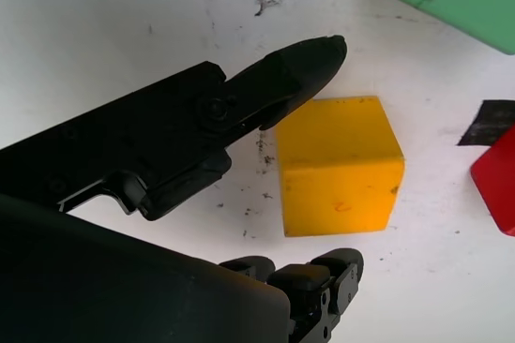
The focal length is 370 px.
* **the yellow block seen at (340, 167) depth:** 14.8 cm
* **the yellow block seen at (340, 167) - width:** 5.0 cm
